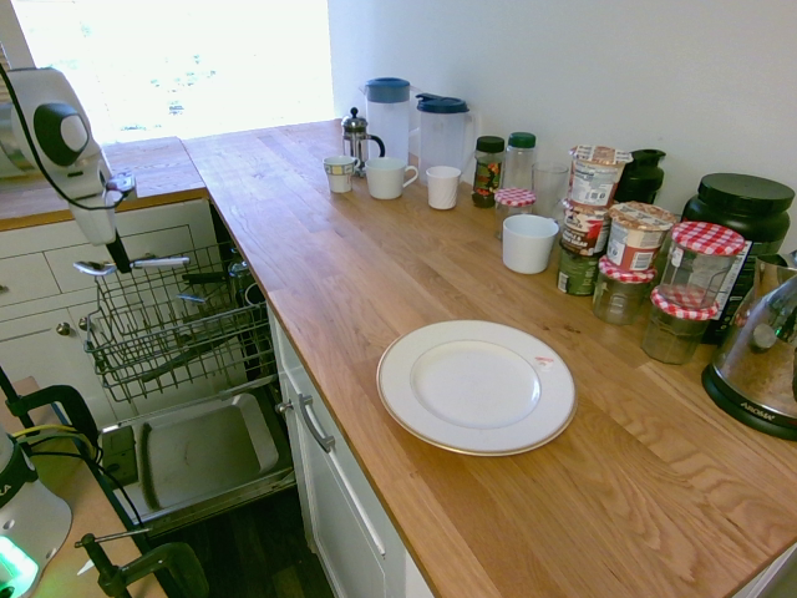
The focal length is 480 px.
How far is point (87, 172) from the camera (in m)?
0.771
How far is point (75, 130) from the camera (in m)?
0.699
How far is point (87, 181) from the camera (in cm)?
76.3
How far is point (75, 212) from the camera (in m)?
0.750
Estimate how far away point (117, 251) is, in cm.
87.3
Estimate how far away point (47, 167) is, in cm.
66.7
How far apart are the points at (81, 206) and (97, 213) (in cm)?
2.7
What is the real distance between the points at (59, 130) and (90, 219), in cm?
14.4
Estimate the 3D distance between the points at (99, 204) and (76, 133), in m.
0.111
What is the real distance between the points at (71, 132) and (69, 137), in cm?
1.2
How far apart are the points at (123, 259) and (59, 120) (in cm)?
28.3
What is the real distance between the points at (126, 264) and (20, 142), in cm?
29.3
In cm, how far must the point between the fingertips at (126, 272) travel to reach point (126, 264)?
2.4
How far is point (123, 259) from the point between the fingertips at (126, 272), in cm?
3.6
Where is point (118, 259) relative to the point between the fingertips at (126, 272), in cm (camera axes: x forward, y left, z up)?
-3.1, -0.4, 2.1
